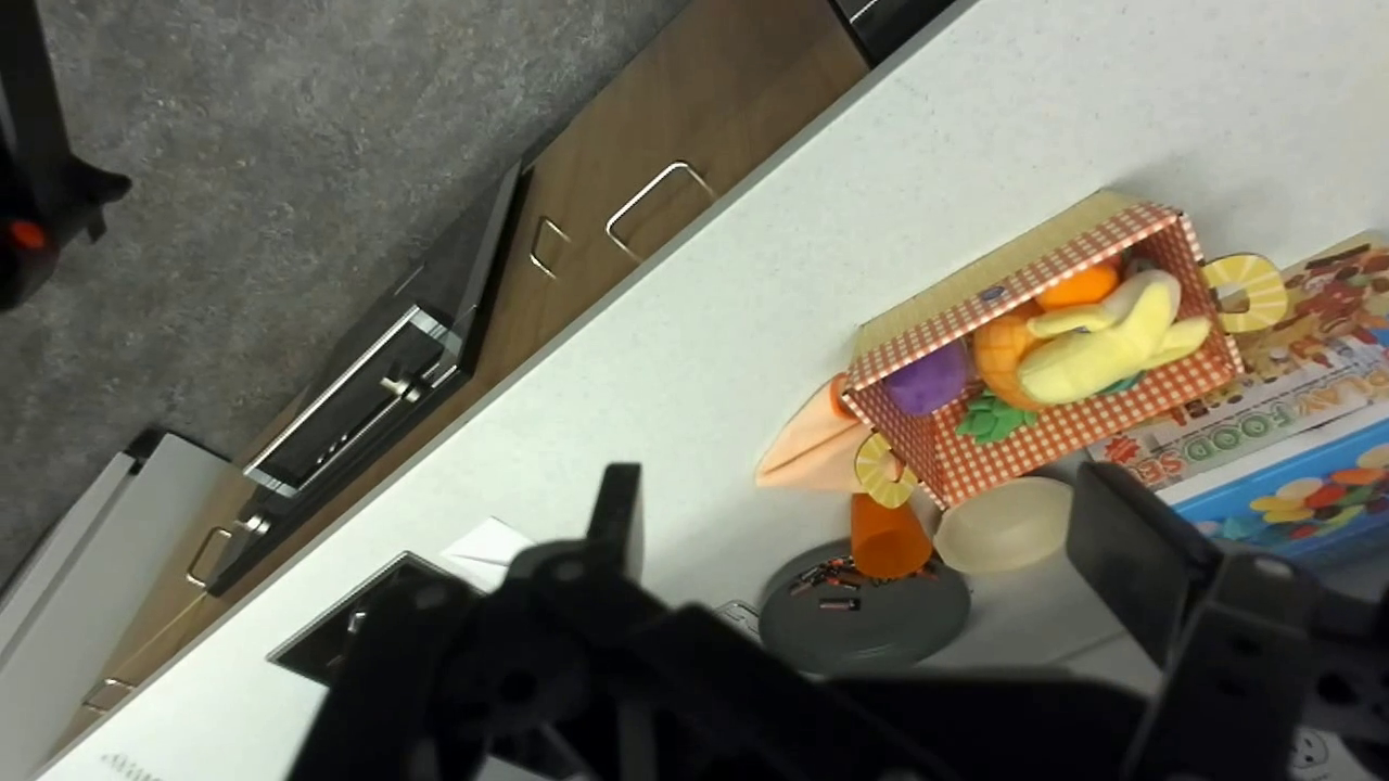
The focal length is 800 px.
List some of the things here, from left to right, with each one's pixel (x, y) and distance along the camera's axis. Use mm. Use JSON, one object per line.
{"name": "black oven", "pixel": [417, 345], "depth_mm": 1025}
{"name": "peach cloth", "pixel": [817, 449], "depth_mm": 768}
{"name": "orange plastic cup", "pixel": [886, 542], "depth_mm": 773}
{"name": "dark gray plate", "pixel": [900, 624], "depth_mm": 949}
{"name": "purple plush vegetable", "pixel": [928, 383], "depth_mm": 663}
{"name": "red checkered basket", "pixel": [952, 469], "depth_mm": 703}
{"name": "green plush vegetable", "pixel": [989, 419], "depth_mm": 688}
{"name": "orange plush fruit", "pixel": [998, 346], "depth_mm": 629}
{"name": "beige bowl", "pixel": [1020, 522], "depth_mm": 861}
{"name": "orange plush fruit", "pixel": [1091, 285], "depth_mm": 567}
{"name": "yellow plush banana", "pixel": [1093, 348], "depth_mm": 558}
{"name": "play food set box", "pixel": [1104, 318], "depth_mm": 552}
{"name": "play food set box", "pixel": [1326, 359], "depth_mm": 592}
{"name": "play food set box", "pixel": [1330, 498], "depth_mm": 598}

